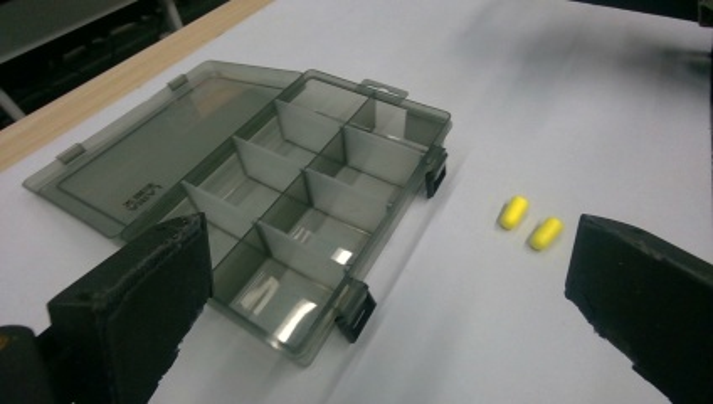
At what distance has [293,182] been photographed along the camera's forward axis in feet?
0.764

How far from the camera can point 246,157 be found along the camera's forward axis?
0.266 metres

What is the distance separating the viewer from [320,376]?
0.196m

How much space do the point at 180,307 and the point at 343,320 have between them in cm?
13.1

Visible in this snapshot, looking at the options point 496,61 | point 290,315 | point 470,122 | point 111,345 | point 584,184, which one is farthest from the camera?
point 496,61

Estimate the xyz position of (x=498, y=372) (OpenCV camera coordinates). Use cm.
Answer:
(7.7, 9.2, 19.4)

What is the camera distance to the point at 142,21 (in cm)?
200.5

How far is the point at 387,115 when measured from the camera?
0.295 m

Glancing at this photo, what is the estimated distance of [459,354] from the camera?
0.659ft

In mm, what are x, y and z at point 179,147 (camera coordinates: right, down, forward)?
(-150, -46, 310)

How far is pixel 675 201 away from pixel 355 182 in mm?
234

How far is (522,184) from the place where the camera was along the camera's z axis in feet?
0.907

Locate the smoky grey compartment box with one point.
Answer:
(253, 202)

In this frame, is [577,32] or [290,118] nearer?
[290,118]

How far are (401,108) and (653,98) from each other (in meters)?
0.251

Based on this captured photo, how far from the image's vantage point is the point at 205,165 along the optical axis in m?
0.249

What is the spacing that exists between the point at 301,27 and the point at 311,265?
33.8cm

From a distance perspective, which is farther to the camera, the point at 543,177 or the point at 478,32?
the point at 478,32
